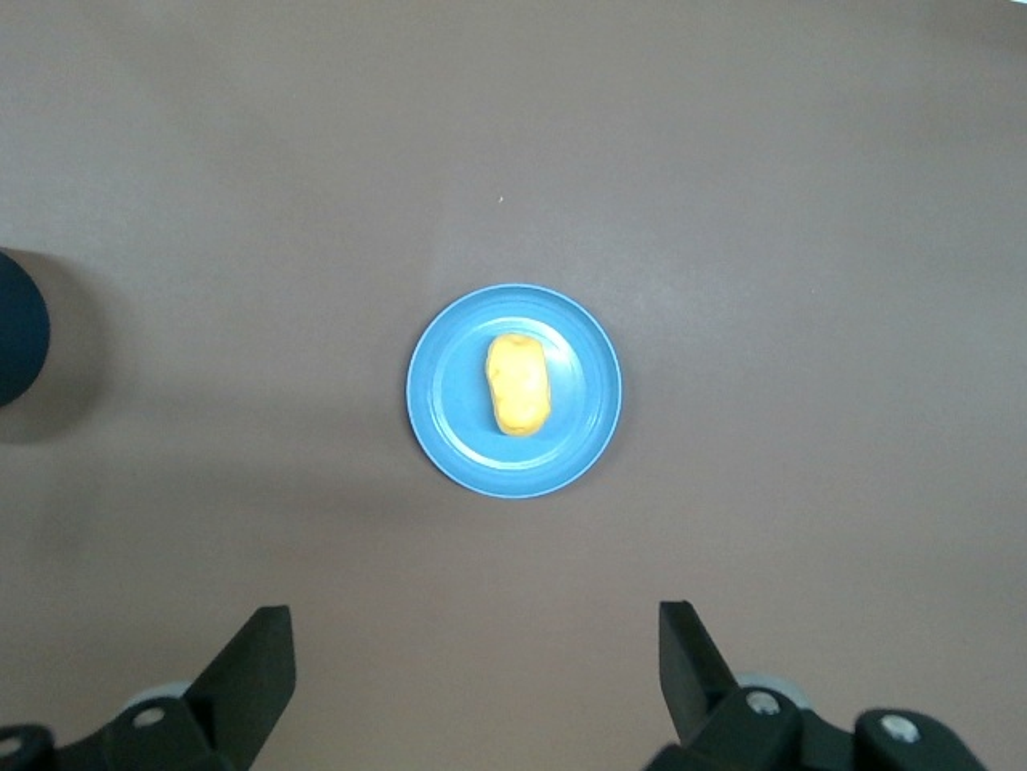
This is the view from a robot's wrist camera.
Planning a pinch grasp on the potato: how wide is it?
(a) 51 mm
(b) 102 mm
a
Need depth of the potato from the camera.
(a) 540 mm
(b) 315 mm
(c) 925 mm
a
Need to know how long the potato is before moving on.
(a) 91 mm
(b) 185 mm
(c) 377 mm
a
